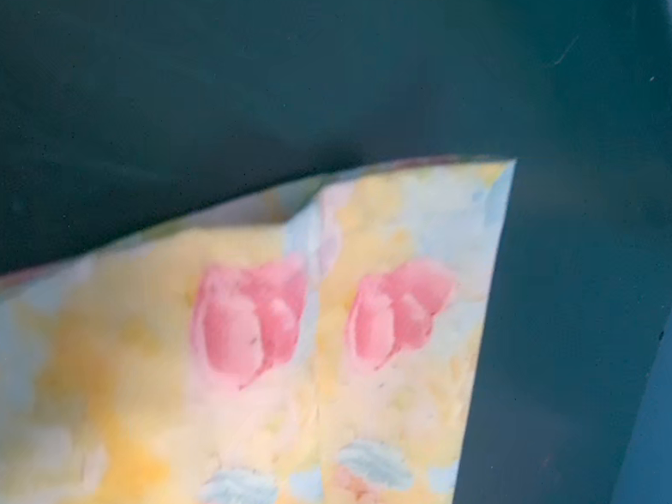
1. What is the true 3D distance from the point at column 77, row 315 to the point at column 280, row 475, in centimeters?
approx 7.1 centimeters
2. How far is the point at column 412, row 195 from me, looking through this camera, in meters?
Approximately 0.154 meters.
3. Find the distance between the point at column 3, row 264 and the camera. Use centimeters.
Estimated at 9.5 centimeters.
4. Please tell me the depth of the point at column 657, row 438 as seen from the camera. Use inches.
I'd say 23.8 inches.
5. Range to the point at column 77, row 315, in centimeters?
The point at column 77, row 315 sits about 9.7 centimeters away.
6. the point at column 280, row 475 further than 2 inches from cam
yes
